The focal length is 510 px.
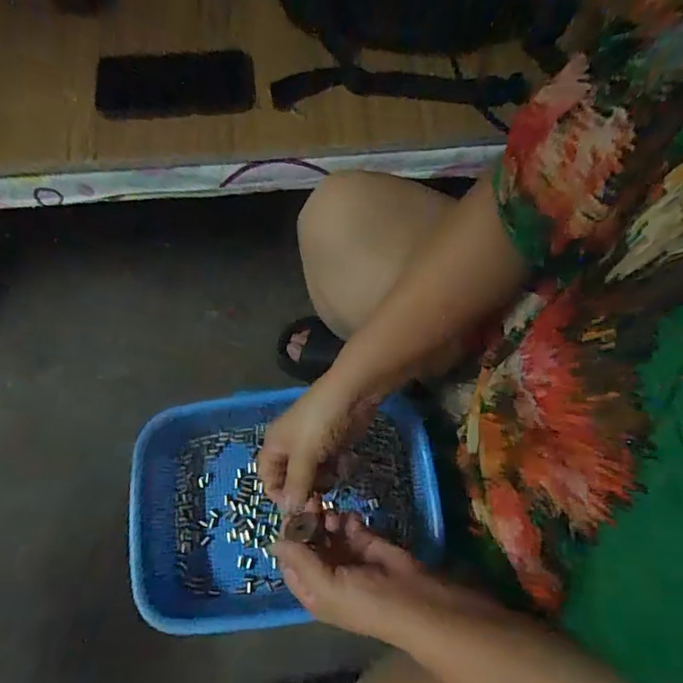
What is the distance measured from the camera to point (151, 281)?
859 millimetres

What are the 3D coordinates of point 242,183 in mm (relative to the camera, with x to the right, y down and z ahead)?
(-109, -174, 563)

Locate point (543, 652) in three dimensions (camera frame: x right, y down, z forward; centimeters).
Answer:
(13.3, 20.4, 33.6)

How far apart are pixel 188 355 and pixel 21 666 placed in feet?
1.725

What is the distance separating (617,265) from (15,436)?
94.3 centimetres

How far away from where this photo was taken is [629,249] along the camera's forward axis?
0.847ft

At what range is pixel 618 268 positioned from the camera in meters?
0.266

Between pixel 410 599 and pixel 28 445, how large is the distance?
0.773 meters

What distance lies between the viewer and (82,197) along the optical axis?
0.568m

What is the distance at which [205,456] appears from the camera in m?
0.566

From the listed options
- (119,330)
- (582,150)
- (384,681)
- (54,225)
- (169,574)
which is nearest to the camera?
(582,150)

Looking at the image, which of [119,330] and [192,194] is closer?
[192,194]

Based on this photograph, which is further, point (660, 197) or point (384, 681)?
point (384, 681)

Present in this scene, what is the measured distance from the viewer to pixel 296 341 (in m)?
0.845

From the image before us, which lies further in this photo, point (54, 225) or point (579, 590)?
point (54, 225)

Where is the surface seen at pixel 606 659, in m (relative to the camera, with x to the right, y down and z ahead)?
(0.145, 0.174, 0.280)

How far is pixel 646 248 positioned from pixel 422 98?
398 mm

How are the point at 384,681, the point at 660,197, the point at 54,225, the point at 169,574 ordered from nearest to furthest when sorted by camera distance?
1. the point at 660,197
2. the point at 384,681
3. the point at 169,574
4. the point at 54,225

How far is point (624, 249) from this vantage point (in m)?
0.264

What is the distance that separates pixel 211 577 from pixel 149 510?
0.317 feet

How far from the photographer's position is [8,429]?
0.867 metres

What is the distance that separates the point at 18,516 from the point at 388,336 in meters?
0.779

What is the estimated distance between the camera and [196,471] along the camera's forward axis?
1.844 ft
